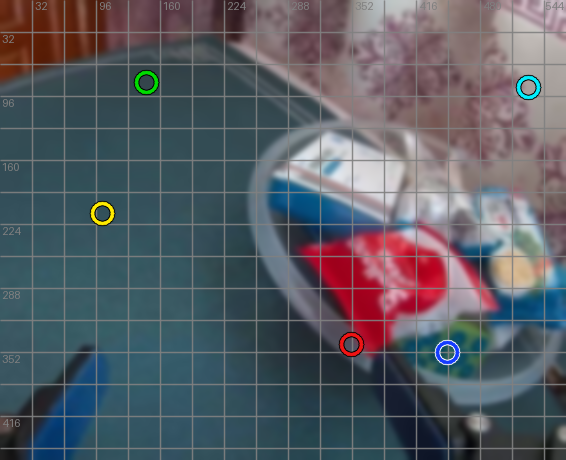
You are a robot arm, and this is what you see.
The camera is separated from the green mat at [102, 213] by 20.6 centimeters.
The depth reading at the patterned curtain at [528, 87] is 22.1 centimeters.
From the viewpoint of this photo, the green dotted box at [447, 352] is 15.3 centimeters away.
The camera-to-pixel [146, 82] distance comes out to 34.7 centimeters.
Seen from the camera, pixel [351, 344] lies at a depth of 13.7 centimeters.
